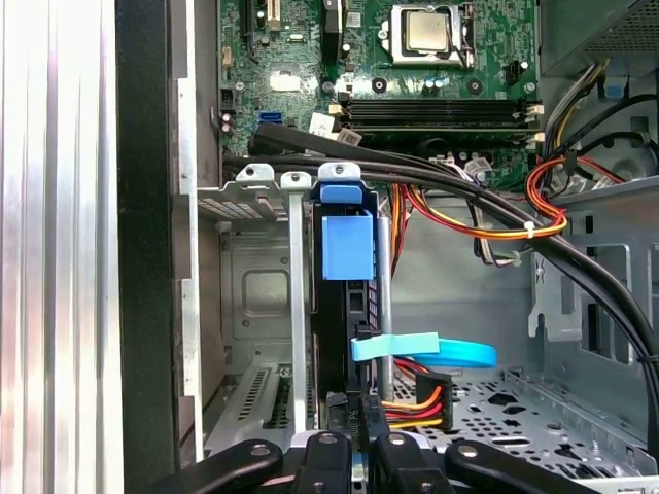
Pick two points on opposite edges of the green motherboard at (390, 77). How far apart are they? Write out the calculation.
Actual span ≈ 24.4 cm
Endpoints: (220, 77), (535, 77)
Span in pixels = 535 - 220 = 315 px
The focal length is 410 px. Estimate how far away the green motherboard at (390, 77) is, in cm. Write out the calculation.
Distance from the camera = focal length * actual span / span in pixels = 410 * 24.4 / 315 = 31.8 cm
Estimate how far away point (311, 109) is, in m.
0.31
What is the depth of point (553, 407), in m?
0.25
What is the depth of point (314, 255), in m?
0.17
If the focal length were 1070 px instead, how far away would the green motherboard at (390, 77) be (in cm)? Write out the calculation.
Distance from the camera = focal length * actual span / span in pixels = 1070 * 24.4 / 315 = 82.9 cm
